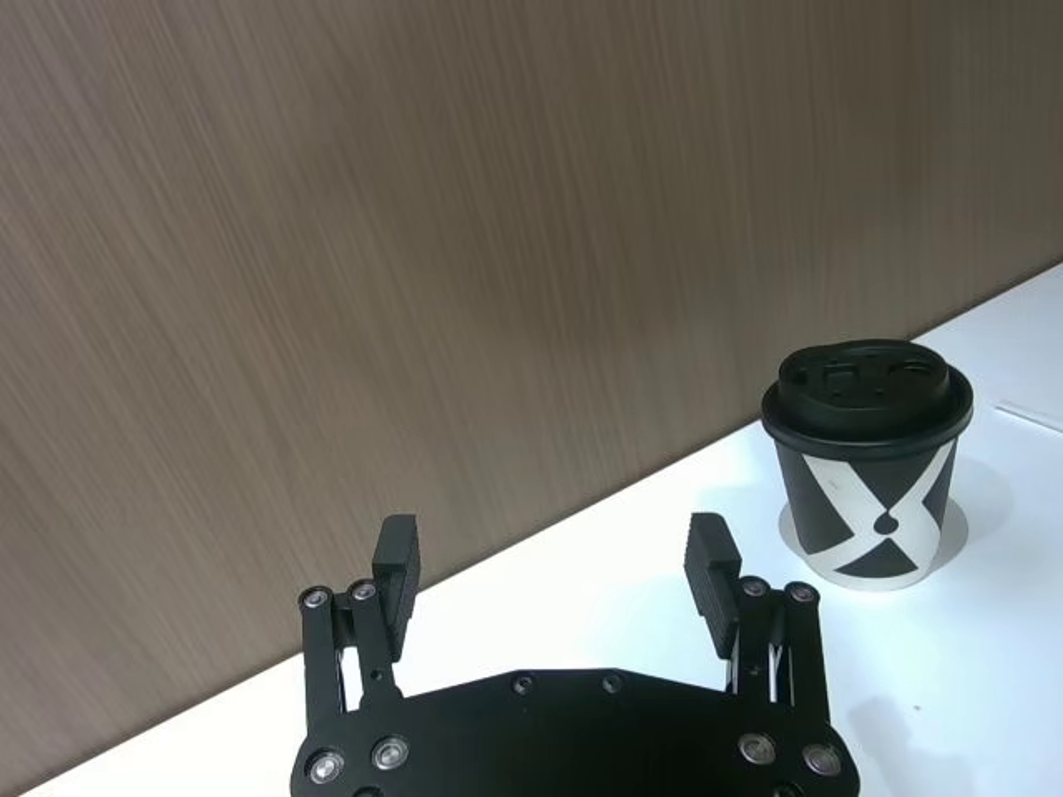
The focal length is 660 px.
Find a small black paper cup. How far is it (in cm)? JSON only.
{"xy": [872, 467], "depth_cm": 28.1}
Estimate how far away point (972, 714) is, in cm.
25.8
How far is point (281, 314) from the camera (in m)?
0.341
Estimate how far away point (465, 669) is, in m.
0.355
